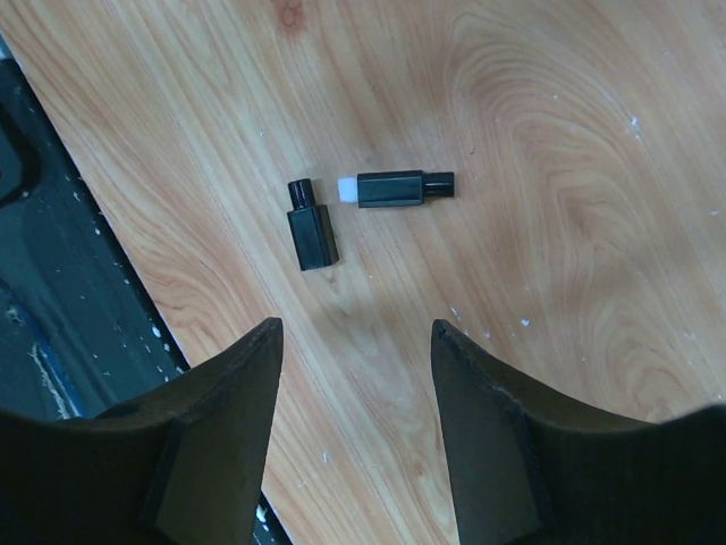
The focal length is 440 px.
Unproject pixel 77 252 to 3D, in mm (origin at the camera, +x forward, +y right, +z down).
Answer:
(200, -129, -8)

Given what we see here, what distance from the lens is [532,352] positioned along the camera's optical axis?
0.16m

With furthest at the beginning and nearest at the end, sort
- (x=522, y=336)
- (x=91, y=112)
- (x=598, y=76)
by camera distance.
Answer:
(x=91, y=112) → (x=522, y=336) → (x=598, y=76)

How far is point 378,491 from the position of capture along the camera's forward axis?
0.19m

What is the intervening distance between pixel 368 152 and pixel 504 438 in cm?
11.6

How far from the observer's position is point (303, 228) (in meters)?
0.16

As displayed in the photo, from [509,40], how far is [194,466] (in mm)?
153

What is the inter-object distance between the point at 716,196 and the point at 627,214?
0.03 metres

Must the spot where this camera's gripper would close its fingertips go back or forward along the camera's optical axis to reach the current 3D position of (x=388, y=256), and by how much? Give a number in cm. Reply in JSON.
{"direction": "forward", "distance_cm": 2.0}

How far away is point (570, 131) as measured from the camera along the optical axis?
147 mm

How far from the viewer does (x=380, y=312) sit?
174mm

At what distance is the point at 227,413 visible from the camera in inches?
3.43

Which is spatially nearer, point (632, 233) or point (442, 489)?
point (632, 233)

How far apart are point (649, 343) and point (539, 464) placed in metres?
0.12

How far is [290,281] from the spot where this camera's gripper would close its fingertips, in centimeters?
4.1

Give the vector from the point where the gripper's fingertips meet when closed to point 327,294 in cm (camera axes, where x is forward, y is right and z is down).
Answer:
(2.9, -0.7, -1.0)

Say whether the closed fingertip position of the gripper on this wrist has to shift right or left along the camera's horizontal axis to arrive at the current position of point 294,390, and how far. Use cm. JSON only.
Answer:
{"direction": "left", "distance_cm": 2.2}

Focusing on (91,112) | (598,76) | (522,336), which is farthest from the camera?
(91,112)

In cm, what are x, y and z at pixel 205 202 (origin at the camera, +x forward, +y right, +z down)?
(18.2, -6.4, -2.8)

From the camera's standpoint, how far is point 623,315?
15.5cm

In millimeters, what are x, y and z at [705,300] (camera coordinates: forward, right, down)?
(148, 117, 10)

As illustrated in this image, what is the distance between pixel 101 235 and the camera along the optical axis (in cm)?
19.6

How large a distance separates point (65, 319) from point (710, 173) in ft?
0.88

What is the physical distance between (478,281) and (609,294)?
0.04m

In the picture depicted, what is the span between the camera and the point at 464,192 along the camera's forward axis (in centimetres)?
15.9

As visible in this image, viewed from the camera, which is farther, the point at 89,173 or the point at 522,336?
the point at 89,173
